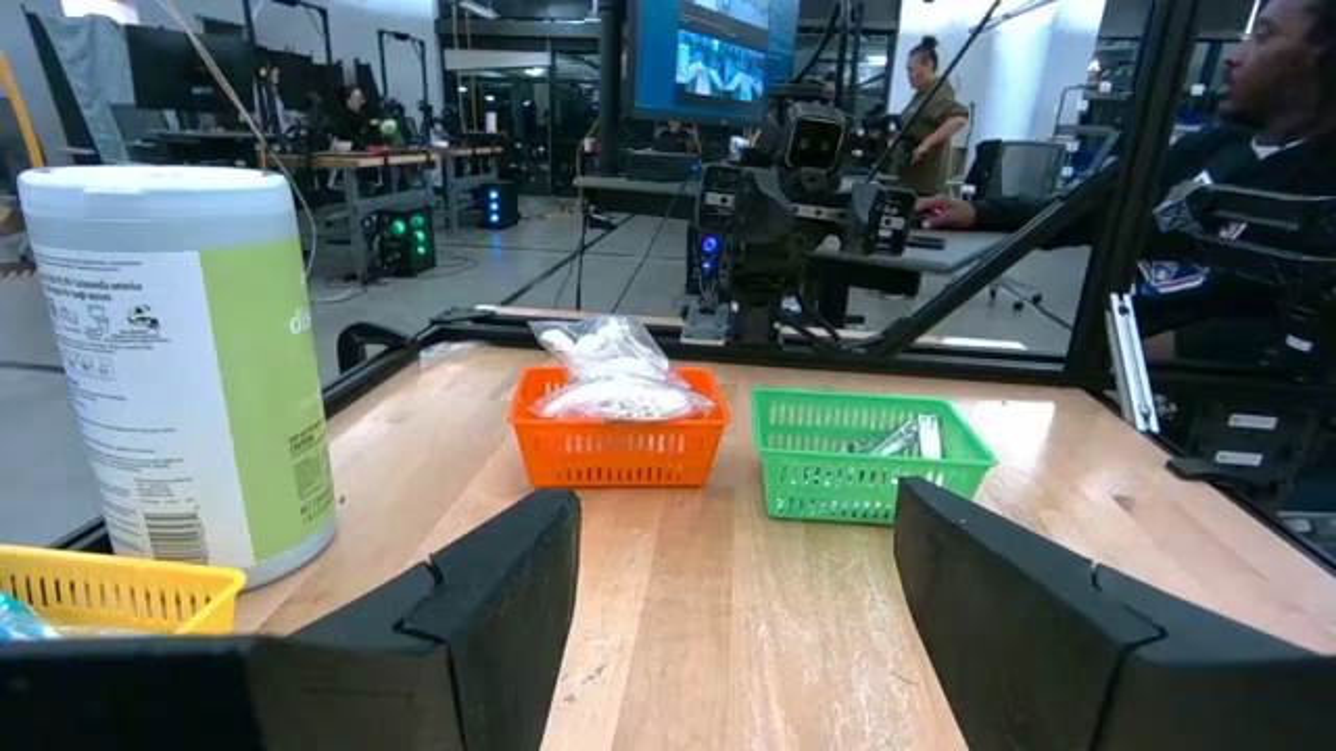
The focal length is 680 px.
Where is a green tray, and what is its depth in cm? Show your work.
Location: (827, 487)
Opposite edges: (761, 452), (992, 467)
Size in pixels = sqrt((992 - 761)^2 + (467 - 452)^2) = 231 px
Physical size ≈ 14.4 cm
Distance = focal length * physical size / size in pixels = 680 * 14.4 / 231 = 42.4 cm
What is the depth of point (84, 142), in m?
3.842
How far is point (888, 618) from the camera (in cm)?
36.8
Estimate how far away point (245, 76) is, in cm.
406.9
